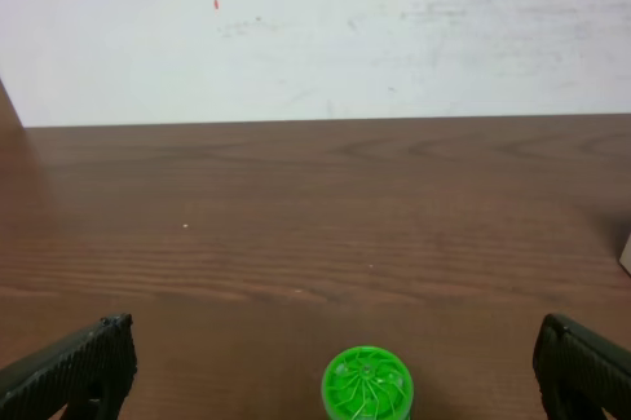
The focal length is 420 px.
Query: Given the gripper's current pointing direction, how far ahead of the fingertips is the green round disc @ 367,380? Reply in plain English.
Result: Roughly 9.2 cm ahead of the tips.
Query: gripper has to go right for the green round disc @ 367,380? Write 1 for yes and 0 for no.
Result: 1
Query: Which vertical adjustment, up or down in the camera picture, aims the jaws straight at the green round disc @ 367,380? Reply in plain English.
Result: Shift down.
